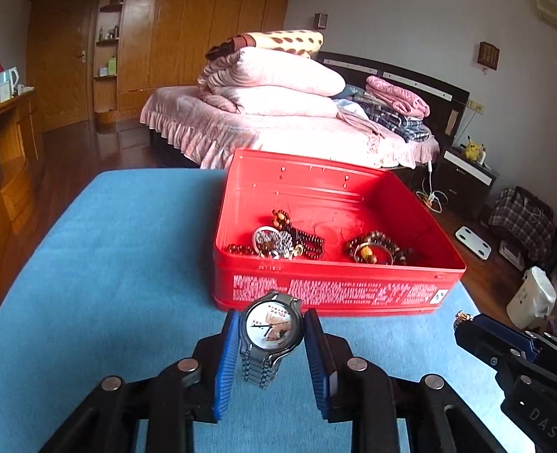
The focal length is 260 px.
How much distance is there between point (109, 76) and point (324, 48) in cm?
262.9

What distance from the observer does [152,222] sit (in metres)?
0.294

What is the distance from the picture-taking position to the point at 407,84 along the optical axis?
2.047 metres

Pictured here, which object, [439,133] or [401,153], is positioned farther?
[439,133]

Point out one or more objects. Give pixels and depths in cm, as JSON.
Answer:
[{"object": "blue cloth", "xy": [101, 299], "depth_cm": 19.3}, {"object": "open red tin box", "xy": [335, 294], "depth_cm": 20.4}, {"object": "silver wristwatch", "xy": [270, 330], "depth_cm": 10.9}]

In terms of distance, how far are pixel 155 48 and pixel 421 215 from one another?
3313mm

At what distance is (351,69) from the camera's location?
2473 mm

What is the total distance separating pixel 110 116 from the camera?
245.5 cm

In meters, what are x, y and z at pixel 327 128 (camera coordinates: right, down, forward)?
(0.224, -0.451, 1.126)

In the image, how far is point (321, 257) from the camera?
291mm

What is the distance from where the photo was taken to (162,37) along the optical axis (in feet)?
7.368

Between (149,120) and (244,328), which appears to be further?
(149,120)

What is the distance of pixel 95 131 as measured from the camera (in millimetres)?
2291

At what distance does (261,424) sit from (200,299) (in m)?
0.120

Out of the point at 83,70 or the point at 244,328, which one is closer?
the point at 244,328

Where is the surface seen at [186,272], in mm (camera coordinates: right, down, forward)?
(-90, 44, 240)

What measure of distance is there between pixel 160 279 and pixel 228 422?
0.146 m

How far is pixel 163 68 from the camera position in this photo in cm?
250.4
